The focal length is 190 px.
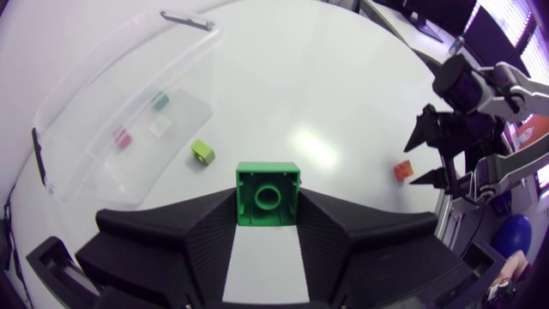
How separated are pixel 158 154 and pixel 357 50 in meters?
0.585

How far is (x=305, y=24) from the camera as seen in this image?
0.545m

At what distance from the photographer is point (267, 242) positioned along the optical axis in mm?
257

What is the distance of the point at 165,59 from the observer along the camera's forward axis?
328 millimetres

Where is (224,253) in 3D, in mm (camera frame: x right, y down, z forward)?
(-18, 49, 73)

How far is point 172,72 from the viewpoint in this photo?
17.4cm

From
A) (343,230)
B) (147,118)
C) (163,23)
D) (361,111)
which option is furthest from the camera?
(361,111)

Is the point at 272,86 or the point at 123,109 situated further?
the point at 272,86

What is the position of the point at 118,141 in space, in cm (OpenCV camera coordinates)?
(-15.4, 0.1, 16.0)

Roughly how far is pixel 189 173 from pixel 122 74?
0.216m

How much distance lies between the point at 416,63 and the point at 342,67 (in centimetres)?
41.4

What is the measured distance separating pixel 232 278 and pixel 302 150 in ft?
0.778

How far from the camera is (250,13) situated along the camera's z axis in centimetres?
55.3

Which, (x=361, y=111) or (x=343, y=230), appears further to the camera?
(x=361, y=111)

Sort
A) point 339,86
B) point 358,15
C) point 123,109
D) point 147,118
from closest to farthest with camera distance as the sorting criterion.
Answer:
point 123,109 < point 147,118 < point 339,86 < point 358,15

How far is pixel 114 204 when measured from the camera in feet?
0.649

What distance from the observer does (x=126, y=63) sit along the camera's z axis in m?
0.256

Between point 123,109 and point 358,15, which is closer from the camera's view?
point 123,109

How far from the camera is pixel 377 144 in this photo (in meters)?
0.352

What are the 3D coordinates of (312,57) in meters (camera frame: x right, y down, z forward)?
(0.119, -0.213, 0.459)

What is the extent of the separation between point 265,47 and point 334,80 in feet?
0.626

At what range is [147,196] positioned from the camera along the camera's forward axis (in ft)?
0.883

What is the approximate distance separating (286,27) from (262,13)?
0.406ft
